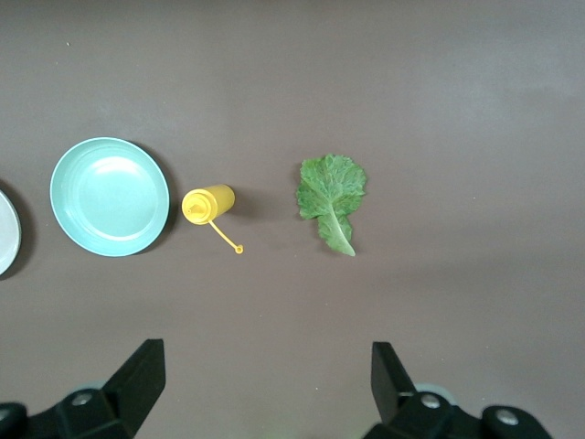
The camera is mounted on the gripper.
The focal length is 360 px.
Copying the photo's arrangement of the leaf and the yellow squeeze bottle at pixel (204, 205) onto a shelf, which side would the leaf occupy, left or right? right
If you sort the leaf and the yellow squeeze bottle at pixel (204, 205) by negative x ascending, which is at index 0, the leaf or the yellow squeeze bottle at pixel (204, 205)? the leaf
